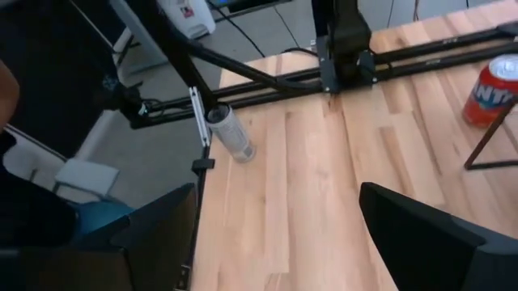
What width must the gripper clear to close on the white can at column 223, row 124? Roughly 2.1 inches
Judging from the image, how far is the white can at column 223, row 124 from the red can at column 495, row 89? Roughly 17.8 inches
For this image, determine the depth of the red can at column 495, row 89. Roughly 16.0 inches
